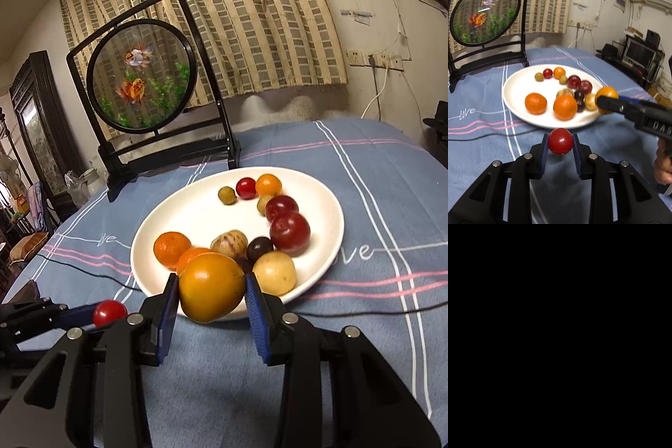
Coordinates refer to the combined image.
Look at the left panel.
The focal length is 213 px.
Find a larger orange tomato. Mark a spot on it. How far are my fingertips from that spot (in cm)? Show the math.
Where the fingertips would meet: at (215, 283), depth ≈ 12.9 cm
Larger orange tomato: at (211, 287), depth ≈ 10.3 cm
Forward = object depth − fingertip depth = 10.3 − 12.9 = -2.6 cm
Right of the fingertips ≈ -0.2 cm
Down from the fingertips ≈ -0.5 cm
Distance = √(forward² + right² + down²) = √((-2.6)² + (-0.2)² + (-0.5)²) = 2.7 cm
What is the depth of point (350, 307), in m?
0.142
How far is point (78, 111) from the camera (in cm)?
117.3
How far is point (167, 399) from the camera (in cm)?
13.1
